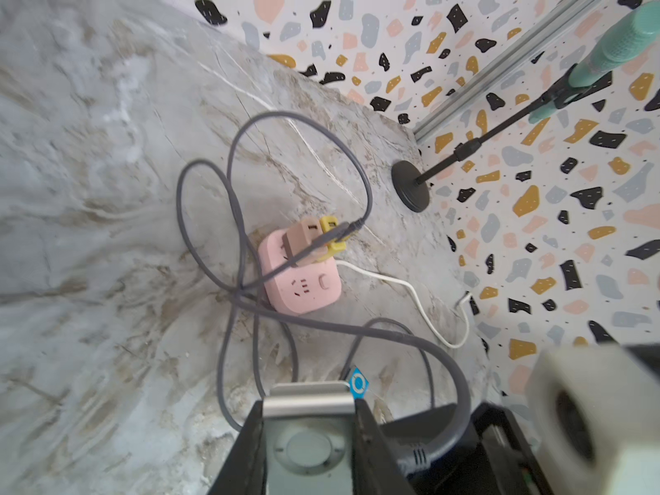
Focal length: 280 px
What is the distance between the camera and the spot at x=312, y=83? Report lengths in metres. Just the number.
0.54
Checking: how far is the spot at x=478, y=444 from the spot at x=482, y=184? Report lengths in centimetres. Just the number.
65
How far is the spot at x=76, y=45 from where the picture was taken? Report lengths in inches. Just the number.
11
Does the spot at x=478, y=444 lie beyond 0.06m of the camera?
Yes.
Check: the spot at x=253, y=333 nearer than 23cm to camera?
No.
